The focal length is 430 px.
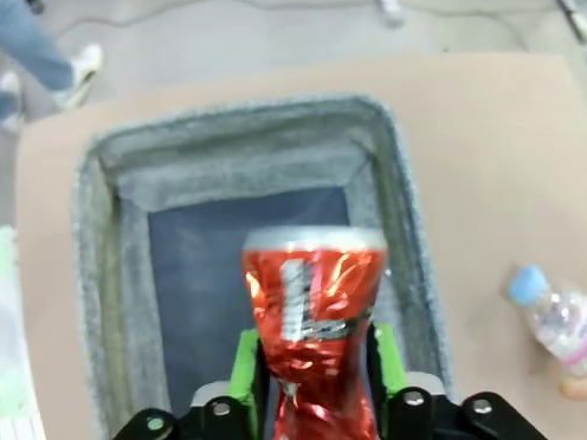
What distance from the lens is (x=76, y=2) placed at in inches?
59.45

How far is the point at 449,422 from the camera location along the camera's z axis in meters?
0.096

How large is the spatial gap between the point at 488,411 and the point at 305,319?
57 millimetres

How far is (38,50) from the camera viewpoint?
1.045 m

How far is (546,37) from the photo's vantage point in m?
1.509

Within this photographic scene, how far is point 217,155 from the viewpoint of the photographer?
338mm

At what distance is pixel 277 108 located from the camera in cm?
28.8

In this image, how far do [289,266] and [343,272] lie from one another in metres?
0.016

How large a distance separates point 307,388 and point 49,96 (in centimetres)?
158.1

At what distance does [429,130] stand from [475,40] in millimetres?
1392

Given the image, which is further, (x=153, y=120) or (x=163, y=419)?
(x=153, y=120)

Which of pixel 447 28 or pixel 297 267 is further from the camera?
pixel 447 28

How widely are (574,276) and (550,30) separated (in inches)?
66.86

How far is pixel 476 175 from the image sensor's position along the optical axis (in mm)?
371

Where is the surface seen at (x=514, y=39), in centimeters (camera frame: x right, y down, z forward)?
(88.7, -74.7, 149.7)

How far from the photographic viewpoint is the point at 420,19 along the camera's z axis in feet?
4.912

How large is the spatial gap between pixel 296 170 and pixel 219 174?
0.204 feet

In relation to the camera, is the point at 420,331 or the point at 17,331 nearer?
the point at 420,331

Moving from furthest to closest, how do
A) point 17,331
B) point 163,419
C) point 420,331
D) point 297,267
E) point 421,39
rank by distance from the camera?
1. point 421,39
2. point 17,331
3. point 420,331
4. point 297,267
5. point 163,419

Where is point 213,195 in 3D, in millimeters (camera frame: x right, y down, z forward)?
(-65, -20, 347)

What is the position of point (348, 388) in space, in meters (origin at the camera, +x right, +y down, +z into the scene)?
(0.017, 0.052, 0.126)

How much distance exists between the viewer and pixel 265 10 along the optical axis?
4.890 ft

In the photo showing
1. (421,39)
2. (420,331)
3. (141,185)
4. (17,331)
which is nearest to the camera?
(420,331)
